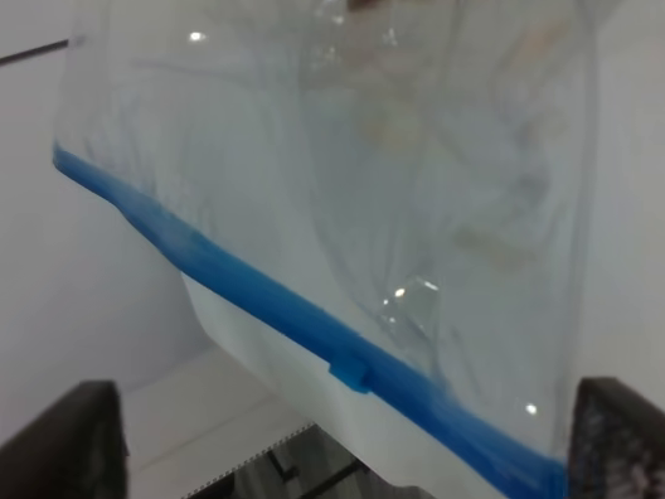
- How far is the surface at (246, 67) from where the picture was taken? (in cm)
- 43.8 centimeters
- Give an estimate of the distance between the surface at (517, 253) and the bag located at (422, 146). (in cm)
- 6.1 centimeters
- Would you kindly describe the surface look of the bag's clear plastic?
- Smooth and glossy, with bright glints.
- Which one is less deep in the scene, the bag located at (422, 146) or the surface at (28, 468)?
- the surface at (28, 468)
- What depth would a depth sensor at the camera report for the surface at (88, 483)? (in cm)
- 10.6 centimeters
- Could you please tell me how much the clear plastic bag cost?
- I'm sorry, but the photo can't tell me what the bag cost.
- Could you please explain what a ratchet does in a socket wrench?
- It lets the wrench turn a fastener in one direction while swinging back freely in the other.
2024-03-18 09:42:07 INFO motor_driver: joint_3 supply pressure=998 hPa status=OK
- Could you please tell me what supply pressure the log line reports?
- The log line reports a supply pressure of 998 hPa.
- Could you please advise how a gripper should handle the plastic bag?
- Grip it gently, avoiding tears.
